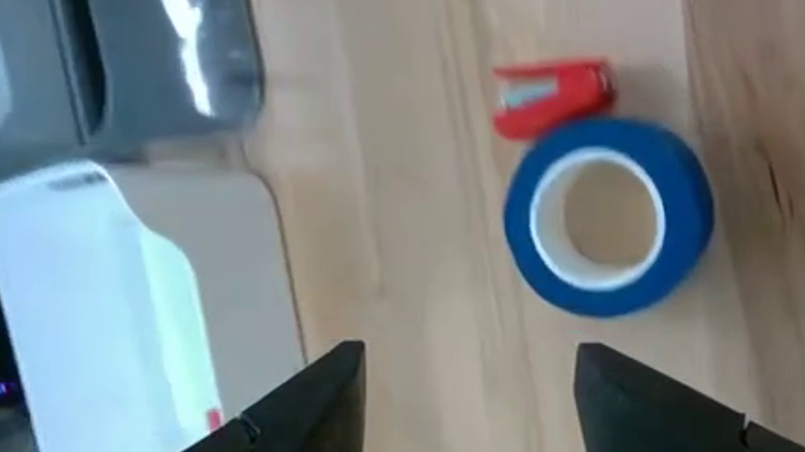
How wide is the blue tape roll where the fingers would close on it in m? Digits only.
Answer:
0.063
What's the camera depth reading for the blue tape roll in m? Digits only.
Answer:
0.190
